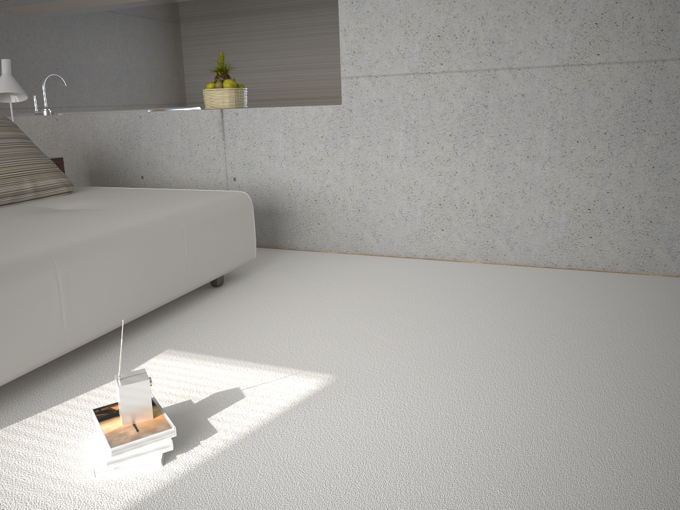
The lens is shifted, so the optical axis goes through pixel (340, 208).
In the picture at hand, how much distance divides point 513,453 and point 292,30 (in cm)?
746

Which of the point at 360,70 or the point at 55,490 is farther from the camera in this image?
the point at 360,70

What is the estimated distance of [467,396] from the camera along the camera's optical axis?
2.05 metres

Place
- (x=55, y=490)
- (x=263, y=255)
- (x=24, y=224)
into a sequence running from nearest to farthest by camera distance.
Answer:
(x=55, y=490)
(x=24, y=224)
(x=263, y=255)

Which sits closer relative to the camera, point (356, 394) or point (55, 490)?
point (55, 490)

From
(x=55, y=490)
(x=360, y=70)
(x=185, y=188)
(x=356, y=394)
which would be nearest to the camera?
(x=55, y=490)

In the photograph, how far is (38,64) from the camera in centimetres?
674

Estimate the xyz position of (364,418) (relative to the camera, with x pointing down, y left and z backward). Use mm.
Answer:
(696, -82, -1938)

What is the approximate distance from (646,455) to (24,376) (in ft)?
7.36

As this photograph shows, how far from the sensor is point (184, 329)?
2.77 meters

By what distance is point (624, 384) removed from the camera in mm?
2102

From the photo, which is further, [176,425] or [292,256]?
[292,256]

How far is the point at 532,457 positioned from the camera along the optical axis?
5.57ft

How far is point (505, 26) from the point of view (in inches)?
134

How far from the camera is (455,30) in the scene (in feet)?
11.5

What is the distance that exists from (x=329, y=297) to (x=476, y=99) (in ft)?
4.88

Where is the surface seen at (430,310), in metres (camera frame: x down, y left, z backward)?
(0.51, -0.45, -2.90)

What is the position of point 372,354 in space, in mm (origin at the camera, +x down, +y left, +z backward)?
(606, -133, -2422)

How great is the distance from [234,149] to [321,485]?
300 cm

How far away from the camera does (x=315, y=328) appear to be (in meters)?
2.73

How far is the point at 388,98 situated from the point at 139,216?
174 cm

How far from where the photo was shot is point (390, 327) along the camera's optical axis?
2.70m

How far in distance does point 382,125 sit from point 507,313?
5.00 ft
